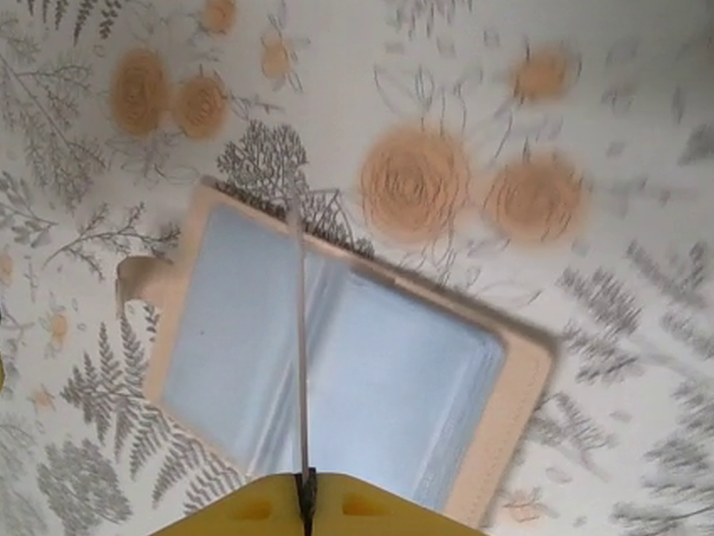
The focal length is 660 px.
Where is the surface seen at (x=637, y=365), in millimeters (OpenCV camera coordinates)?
(80, 28, 196)

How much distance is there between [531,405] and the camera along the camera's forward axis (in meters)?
0.21

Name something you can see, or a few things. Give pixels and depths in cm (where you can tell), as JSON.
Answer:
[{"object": "holder", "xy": [427, 377], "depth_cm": 22.4}, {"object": "thin pale credit card", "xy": [301, 343]}]

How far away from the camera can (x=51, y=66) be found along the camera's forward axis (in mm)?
328

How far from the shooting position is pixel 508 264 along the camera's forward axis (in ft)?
0.70

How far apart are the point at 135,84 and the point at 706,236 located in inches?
9.40

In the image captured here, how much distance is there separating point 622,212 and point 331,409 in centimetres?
11.8

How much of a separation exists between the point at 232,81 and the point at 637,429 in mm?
194

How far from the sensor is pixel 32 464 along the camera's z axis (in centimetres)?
35.0

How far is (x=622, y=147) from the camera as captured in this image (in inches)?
7.70

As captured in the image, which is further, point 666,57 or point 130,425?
point 130,425

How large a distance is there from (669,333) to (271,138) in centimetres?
15.5

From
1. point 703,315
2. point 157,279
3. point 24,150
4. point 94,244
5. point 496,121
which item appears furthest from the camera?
point 24,150

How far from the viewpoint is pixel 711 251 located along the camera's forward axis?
0.19 meters

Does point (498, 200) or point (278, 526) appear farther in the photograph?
point (498, 200)

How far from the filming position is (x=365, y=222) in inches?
9.40

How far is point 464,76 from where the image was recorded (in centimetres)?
21.8

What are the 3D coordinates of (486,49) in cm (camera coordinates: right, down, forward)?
(4.1, -7.0, 21.4)
